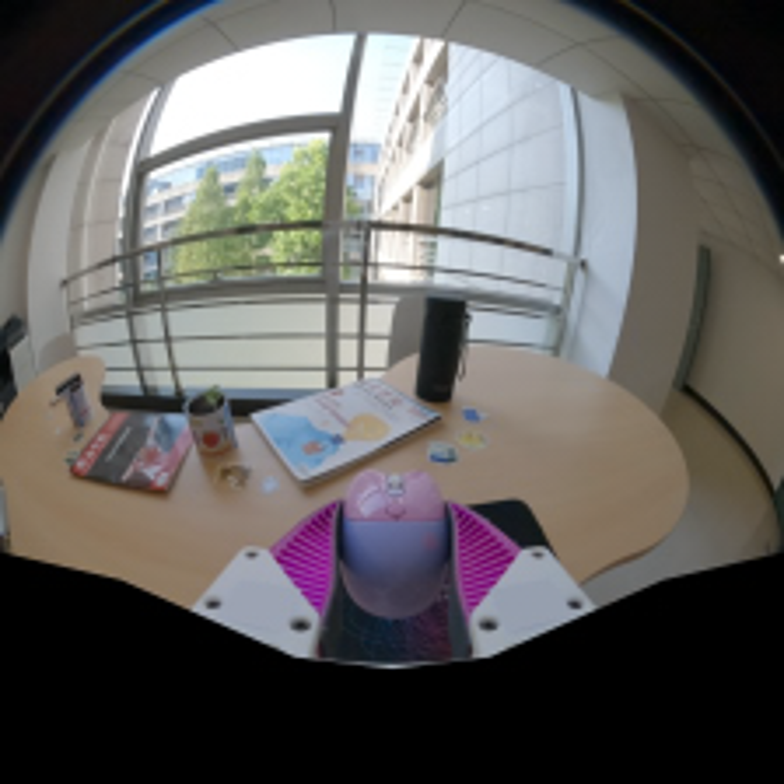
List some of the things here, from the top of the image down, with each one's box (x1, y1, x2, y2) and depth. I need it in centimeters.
gray chair: [388, 294, 427, 368]; 127.0 cm
black cylindrical speaker: [416, 298, 469, 402]; 54.5 cm
mug: [186, 396, 238, 455]; 38.7 cm
small sticker: [455, 430, 486, 448]; 51.3 cm
small sticker: [427, 441, 458, 462]; 47.6 cm
small sticker: [217, 462, 252, 490]; 38.9 cm

